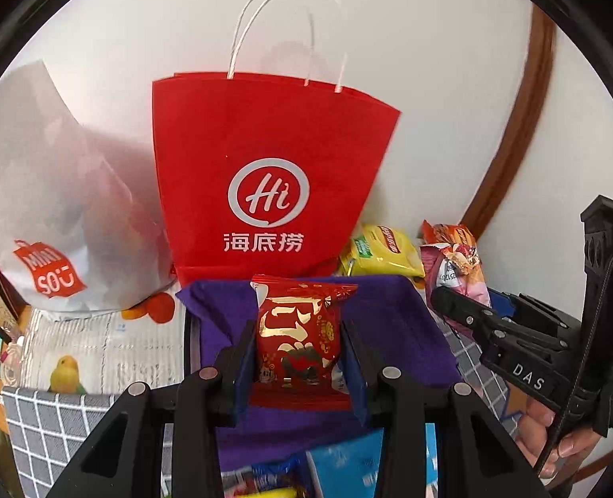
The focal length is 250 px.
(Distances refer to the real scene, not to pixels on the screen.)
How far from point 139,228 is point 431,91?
0.506 m

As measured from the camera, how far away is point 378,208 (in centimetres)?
48.4

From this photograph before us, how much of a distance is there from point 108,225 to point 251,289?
193mm

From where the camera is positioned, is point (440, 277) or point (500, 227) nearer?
point (440, 277)

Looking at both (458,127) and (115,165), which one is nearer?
(115,165)

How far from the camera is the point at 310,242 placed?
30.6 centimetres

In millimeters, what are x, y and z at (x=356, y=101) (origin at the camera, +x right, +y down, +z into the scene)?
(46, -135, 190)

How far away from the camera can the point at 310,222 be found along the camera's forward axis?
0.937 feet

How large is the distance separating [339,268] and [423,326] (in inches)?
6.45

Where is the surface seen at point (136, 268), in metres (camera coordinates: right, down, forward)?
(-0.204, 0.020, 0.243)

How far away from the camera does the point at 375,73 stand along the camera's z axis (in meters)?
0.297

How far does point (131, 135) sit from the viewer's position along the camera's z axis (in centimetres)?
24.8

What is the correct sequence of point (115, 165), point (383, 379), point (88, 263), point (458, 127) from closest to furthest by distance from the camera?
point (383, 379) < point (88, 263) < point (115, 165) < point (458, 127)

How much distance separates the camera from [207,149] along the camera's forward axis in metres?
0.193

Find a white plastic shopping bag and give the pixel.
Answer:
(60,210)

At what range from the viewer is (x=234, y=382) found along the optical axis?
0.225ft

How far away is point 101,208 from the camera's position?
0.579ft

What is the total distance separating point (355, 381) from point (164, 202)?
9.12 inches
